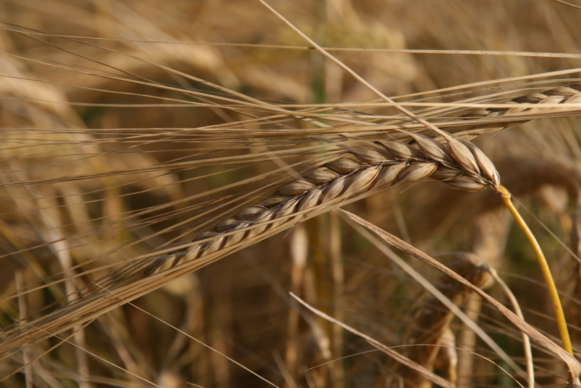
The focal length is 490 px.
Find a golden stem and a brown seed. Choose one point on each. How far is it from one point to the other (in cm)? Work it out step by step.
Golden stem: pixel (543, 268), depth ≈ 10.2 cm
Brown seed: pixel (399, 149), depth ≈ 10.1 cm
Difference in the image plane ≈ 3.9 cm
Depth difference = 10.2 - 10.1 = 0.1 cm
Straight-line distance = sqrt(difference in the image plane^2 + depth difference^2) = sqrt(3.9^2 + 0.1^2) = 3.9 cm
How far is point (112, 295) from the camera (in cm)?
10.1
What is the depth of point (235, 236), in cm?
10.0
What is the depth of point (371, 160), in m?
0.101
